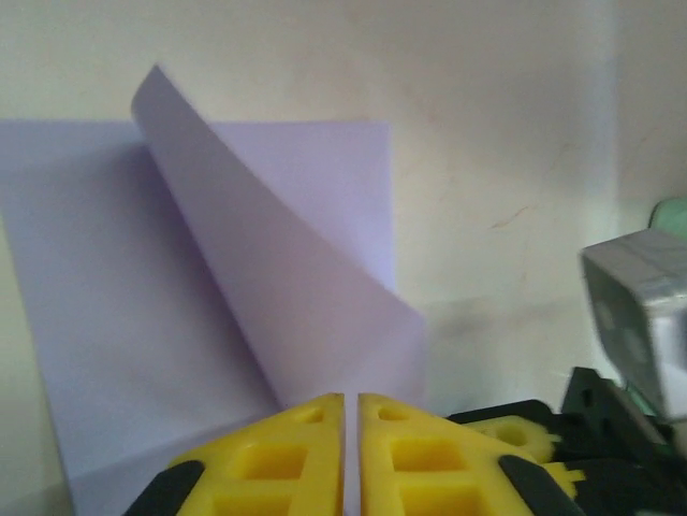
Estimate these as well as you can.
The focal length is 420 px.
I'd like the distance from the camera to the spot at pixel [212, 96]. Answer in centimetres.

9.3 centimetres

How far from the spot at pixel [56, 51] is the sheet at pixel [118, 301], in centimetres?

4.7 centimetres

distance from camera to the spot at pixel [331, 271], in centimetres?

12.4 centimetres

So how far away from us is the sheet at pixel [118, 301] in this picture, in centimetres?

8.6 centimetres

Give the depth of the spot at pixel [56, 51] relative to the camera. Answer in centimetres.

7.3 centimetres

